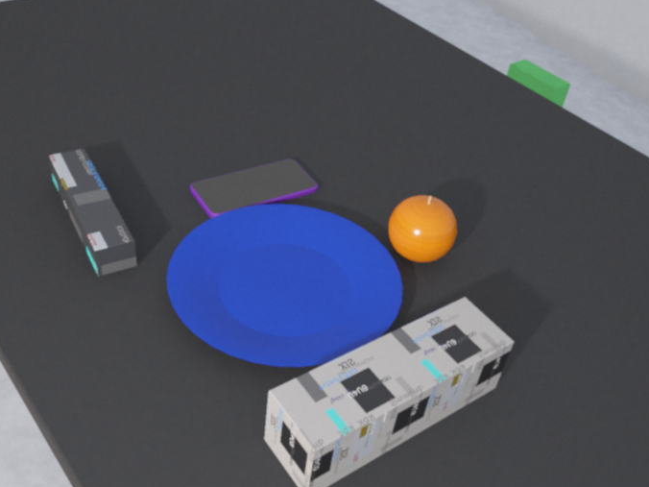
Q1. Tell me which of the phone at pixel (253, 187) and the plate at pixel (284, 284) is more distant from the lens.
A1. the phone

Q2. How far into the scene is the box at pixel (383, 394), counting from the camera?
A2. 583 mm

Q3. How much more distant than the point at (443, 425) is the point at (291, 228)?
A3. 174 mm

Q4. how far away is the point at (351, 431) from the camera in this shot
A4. 554 mm

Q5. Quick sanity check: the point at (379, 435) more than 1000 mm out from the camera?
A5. no

